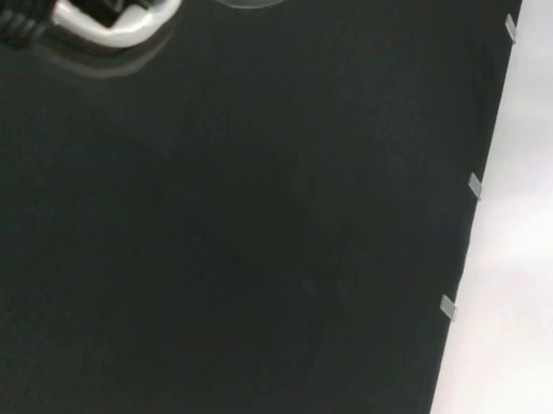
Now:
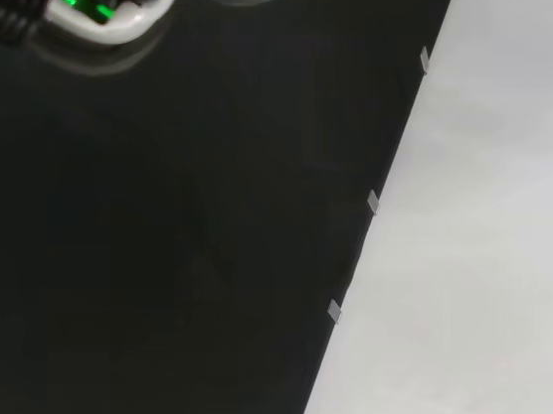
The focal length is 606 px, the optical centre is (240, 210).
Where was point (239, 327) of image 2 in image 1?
[343, 332]
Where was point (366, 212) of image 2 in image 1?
[469, 198]
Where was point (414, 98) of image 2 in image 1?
[506, 71]
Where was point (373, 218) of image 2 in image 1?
[478, 204]
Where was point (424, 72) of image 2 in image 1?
[512, 41]
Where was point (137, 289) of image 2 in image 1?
[229, 300]
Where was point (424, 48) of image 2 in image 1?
[508, 15]
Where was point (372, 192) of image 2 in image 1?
[473, 175]
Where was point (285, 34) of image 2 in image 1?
[350, 21]
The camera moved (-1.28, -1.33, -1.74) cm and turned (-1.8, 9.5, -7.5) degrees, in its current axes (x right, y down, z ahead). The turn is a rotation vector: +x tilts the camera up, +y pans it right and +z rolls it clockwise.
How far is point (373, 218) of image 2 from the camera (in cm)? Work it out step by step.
In image 1: (478, 204)
Lens distortion: small
Without the rotation = (478, 204) rotated by (1.8, -9.5, 7.5) degrees = (368, 209)
Shift in y = 209 − 218 = -9 px, too small to triangulate
Depth ≈ 87.9 cm
